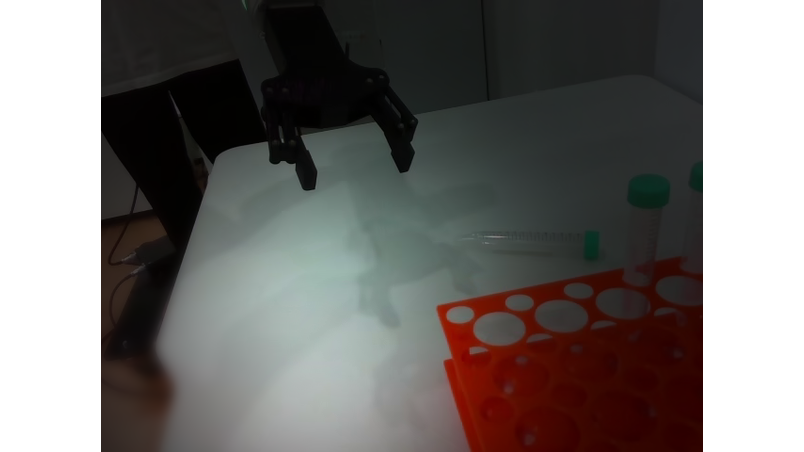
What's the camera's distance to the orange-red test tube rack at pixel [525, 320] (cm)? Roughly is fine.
33 cm
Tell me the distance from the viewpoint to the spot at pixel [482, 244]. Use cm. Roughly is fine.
52 cm
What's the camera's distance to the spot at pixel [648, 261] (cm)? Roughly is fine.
33 cm
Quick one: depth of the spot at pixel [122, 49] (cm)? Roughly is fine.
116 cm
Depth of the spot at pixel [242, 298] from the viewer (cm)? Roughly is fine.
49 cm
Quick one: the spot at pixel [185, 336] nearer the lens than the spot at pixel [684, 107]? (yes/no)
yes
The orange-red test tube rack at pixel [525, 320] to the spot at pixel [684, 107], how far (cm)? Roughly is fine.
53 cm
